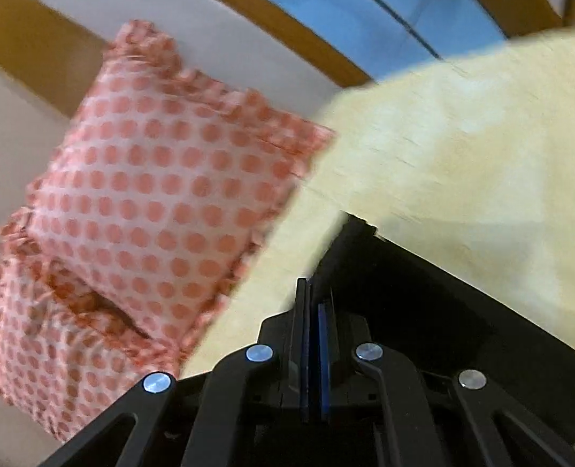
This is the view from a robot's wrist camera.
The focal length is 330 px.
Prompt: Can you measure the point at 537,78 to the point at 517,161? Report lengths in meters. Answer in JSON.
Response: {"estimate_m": 0.069}

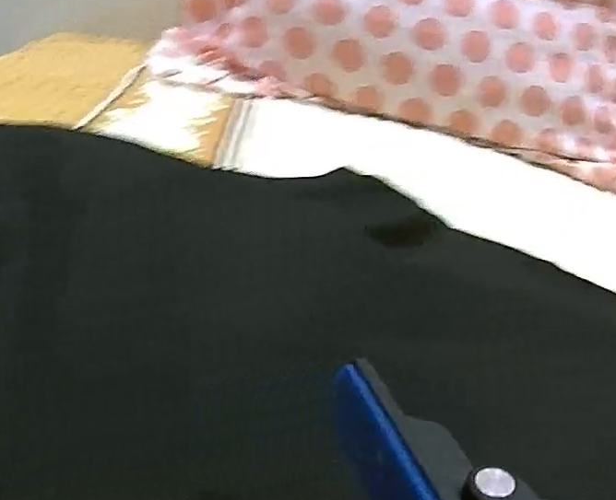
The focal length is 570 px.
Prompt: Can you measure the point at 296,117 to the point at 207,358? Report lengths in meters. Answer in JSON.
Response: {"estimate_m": 0.309}

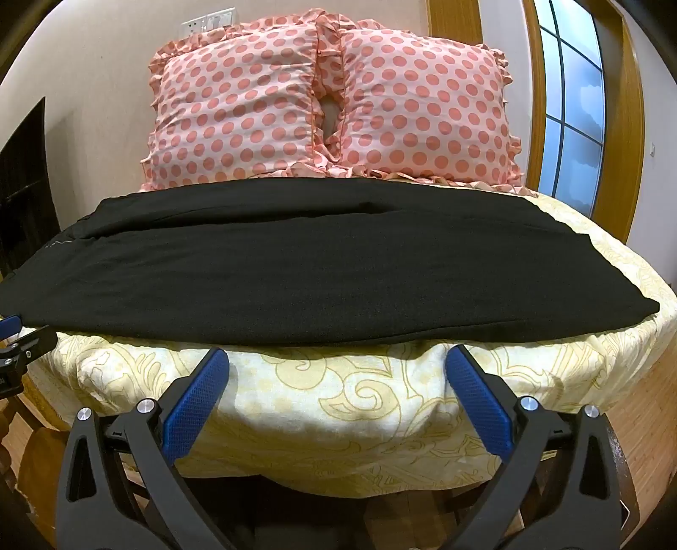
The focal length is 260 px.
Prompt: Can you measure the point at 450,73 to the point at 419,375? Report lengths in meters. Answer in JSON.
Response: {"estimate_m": 0.569}

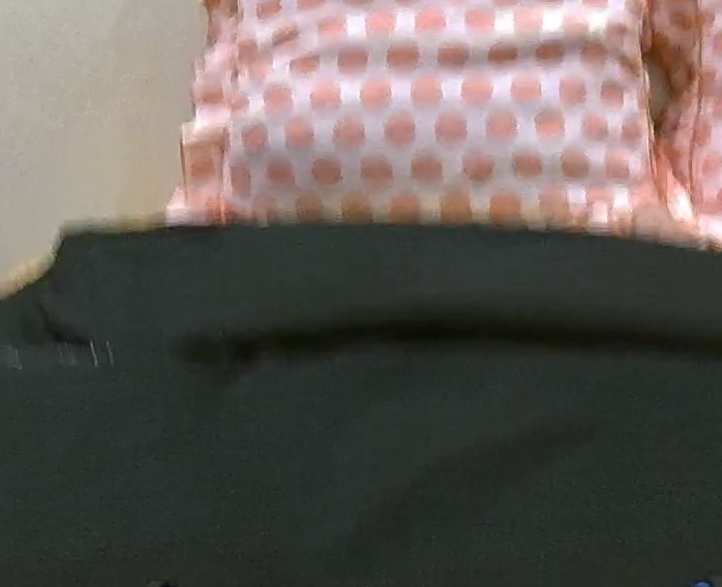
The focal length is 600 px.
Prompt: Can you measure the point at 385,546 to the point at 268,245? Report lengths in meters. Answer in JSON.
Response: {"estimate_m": 0.301}

